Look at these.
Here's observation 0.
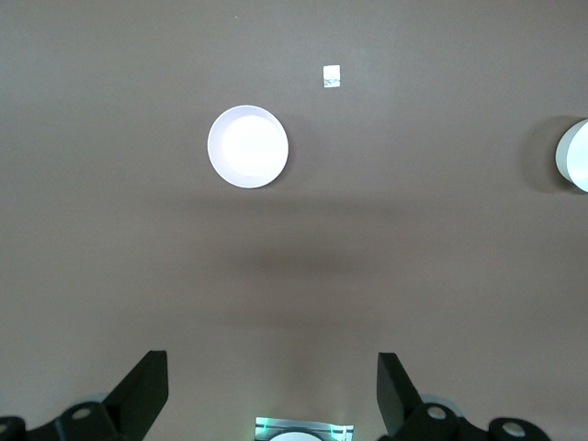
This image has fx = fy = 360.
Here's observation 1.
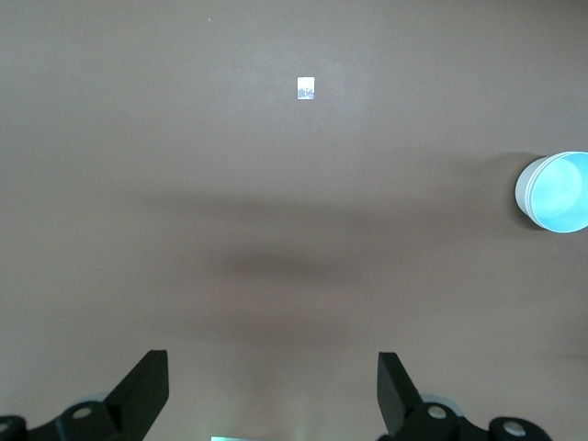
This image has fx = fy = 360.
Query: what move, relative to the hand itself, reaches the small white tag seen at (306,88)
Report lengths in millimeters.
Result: Right 24 millimeters, up 229 millimeters and forward 377 millimeters
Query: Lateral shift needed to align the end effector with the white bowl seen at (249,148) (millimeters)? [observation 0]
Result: Left 66 millimeters
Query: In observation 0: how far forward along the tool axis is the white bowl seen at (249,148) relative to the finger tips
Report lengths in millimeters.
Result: Approx. 417 millimeters
